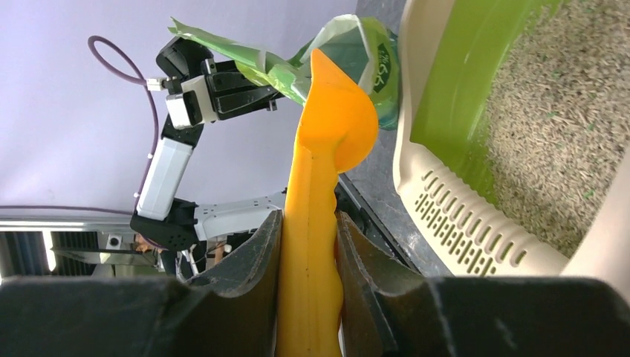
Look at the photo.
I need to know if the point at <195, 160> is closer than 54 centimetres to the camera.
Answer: no
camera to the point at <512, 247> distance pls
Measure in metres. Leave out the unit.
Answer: 0.252
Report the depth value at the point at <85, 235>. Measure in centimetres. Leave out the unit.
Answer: 93.9
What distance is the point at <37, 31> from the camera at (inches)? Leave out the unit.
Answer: 27.9
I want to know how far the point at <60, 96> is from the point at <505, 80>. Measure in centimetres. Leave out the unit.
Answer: 93.7
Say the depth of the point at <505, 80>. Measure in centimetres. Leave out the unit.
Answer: 35.0
